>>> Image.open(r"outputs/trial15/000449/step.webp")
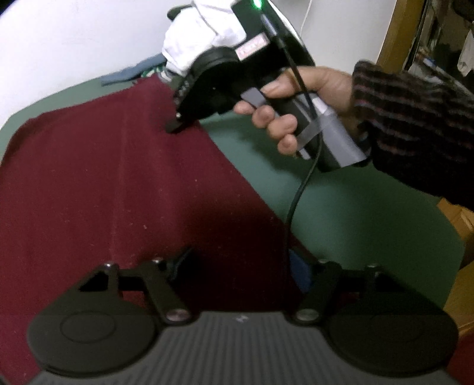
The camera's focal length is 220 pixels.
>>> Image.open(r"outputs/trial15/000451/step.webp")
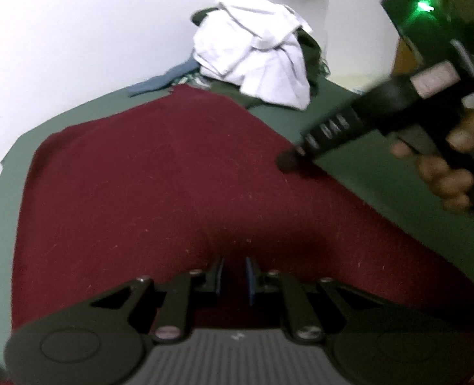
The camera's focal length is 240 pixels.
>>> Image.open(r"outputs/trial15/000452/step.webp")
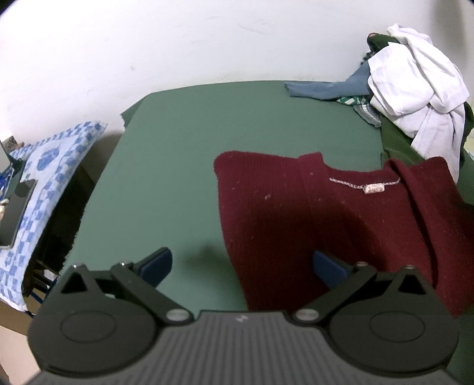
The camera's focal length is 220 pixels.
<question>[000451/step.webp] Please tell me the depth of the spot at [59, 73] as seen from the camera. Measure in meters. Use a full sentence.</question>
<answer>From where the picture was taken, the spot at [59, 73] is about 0.415 meters away.</answer>
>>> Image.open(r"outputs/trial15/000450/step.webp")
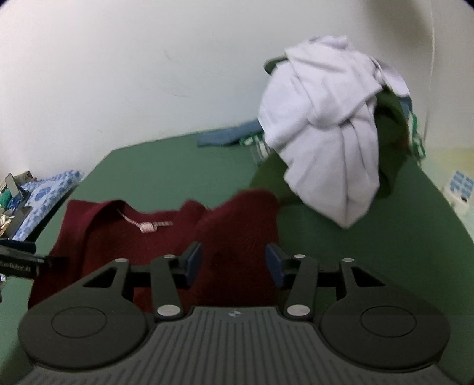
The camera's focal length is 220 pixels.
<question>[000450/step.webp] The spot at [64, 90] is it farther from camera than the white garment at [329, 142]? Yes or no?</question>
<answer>yes</answer>
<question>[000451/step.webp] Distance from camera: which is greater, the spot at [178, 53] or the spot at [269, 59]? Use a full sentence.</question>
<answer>Depth comparison of the spot at [178, 53] and the spot at [269, 59]: the farther is the spot at [178, 53].</answer>
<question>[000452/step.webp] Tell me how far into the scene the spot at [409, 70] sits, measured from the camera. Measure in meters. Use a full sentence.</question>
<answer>The spot at [409, 70] lies at roughly 0.275 meters from the camera.</answer>
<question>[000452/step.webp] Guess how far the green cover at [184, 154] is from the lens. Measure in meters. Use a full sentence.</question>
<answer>The distance between the lens and the green cover at [184, 154] is 0.313 meters.</answer>
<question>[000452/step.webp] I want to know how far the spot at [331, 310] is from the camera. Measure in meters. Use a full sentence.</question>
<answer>From where the picture was taken, the spot at [331, 310] is about 0.061 meters away.</answer>
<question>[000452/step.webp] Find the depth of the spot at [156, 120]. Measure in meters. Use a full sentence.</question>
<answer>The distance from the camera to the spot at [156, 120] is 0.383 meters.</answer>
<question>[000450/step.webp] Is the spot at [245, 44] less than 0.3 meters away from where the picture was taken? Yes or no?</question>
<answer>no</answer>
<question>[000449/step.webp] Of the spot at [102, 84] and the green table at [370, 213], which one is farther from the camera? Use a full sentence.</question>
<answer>Looking at the green table at [370, 213] and the spot at [102, 84], the one further back is the spot at [102, 84].</answer>
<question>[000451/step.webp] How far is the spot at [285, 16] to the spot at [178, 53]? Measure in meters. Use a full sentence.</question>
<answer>Between the spot at [285, 16] and the spot at [178, 53], the distance is 0.317 meters.</answer>
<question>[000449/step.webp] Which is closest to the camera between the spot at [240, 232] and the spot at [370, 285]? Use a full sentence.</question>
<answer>In the comparison between the spot at [240, 232] and the spot at [370, 285], the closer to the camera is the spot at [370, 285].</answer>
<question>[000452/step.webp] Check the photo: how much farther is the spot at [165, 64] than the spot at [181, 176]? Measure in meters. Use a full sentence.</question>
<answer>The additional distance from the camera to the spot at [165, 64], beyond the spot at [181, 176], is 0.142 meters.</answer>
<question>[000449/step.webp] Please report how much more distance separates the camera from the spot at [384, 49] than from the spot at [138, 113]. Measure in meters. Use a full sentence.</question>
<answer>Along the optical axis, the spot at [384, 49] lies beyond the spot at [138, 113] by 0.645 meters.</answer>
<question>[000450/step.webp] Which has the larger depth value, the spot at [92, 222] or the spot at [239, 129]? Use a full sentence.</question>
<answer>Of the two, the spot at [92, 222] and the spot at [239, 129], the farther is the spot at [239, 129].</answer>
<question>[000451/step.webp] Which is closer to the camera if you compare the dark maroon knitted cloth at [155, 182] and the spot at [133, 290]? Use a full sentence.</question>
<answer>Between the dark maroon knitted cloth at [155, 182] and the spot at [133, 290], the lens is nearest to the spot at [133, 290].</answer>
